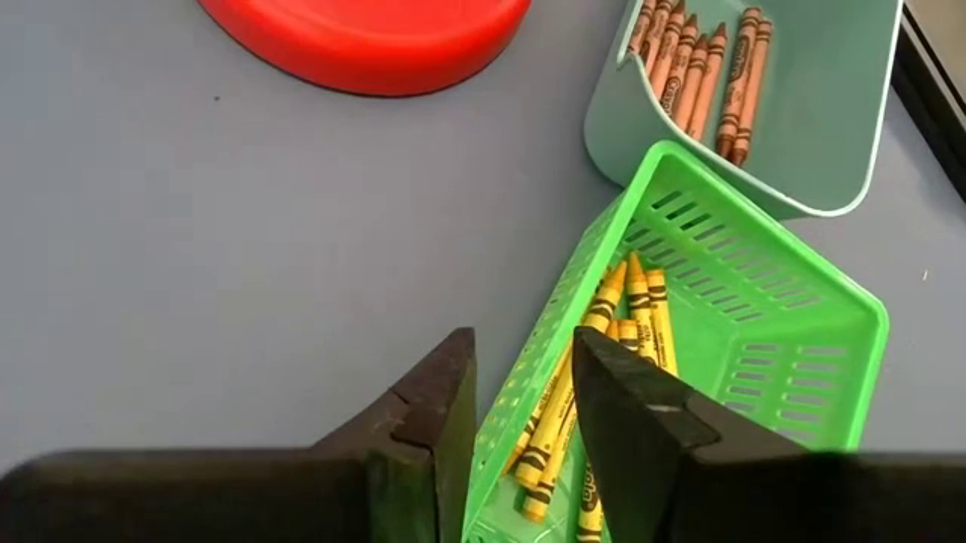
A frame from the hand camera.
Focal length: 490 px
> Vertical offset of the brown crayon at pixel (762, 38) w.r.t. gripper axis, gripper frame. [metres]
Moving 0.080 m up aligns it.
> Distance of the green basket at pixel (779, 325) from the gripper fingertips? [metres]
Looks like 0.147 m.
> Is the brown crayon at pixel (762, 38) located at the right of the gripper, in this picture?
Yes
> Report the distance the brown crayon at pixel (762, 38) lies ahead of the fingertips along the gripper's heading. [metres]
Still 0.181 m.
